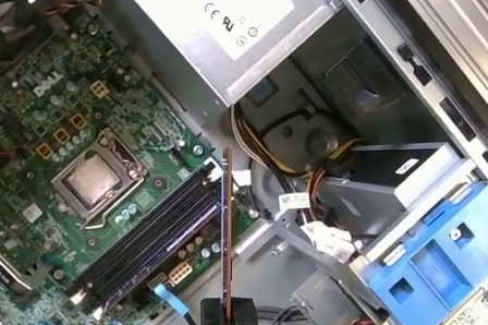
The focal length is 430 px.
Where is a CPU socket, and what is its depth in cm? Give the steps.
Position in the image: (106, 172)
Opposite edges: (70, 206), (129, 150)
Apparent span = sqrt((129 - 70)**2 + (206 - 150)**2) = 81 px
Physical span ~ 6.8 cm
Distance = focal length * physical span / apparent span = 430 * 6.8 / 81 = 36.1 cm
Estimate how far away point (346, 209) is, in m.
0.332
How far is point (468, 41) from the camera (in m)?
0.394
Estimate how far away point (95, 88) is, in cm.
34.9
